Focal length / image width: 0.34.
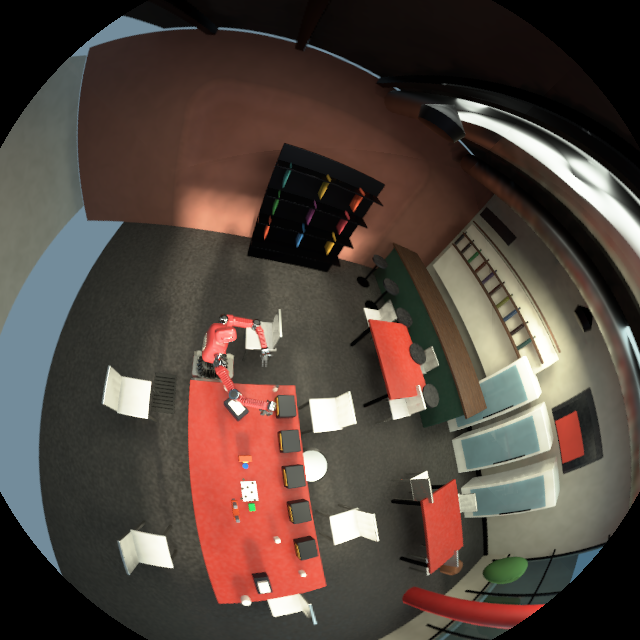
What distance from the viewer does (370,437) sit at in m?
3.041

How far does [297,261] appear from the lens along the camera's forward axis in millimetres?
4394

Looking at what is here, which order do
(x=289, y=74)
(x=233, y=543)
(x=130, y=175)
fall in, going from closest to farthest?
(x=233, y=543) → (x=289, y=74) → (x=130, y=175)

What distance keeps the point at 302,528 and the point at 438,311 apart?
13.869 feet

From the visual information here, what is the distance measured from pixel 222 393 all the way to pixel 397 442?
2.935 meters

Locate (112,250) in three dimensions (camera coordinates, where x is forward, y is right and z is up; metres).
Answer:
(2.690, -3.972, 1.330)

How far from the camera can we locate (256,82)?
5.830 feet

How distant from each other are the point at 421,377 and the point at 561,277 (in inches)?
147.73

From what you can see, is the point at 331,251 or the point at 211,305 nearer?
the point at 211,305

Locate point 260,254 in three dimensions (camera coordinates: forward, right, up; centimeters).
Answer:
(407.6, -117.3, 129.1)

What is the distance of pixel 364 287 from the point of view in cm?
505.8

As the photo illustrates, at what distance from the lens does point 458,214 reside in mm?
4354

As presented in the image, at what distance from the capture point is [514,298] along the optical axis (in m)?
3.099

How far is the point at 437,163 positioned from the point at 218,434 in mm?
5639

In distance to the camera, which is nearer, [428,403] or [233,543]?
[233,543]

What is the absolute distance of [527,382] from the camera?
2456 millimetres

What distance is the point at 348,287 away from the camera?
4.829m

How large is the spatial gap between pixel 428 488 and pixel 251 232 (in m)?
5.543

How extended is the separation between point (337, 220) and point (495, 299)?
141.84 inches

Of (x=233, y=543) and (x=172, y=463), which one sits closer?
(x=233, y=543)

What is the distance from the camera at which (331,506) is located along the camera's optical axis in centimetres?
219.7

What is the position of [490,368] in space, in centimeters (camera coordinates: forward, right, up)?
(345.2, 348.8, -99.2)

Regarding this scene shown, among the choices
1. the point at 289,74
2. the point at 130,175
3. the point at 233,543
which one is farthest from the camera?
the point at 130,175
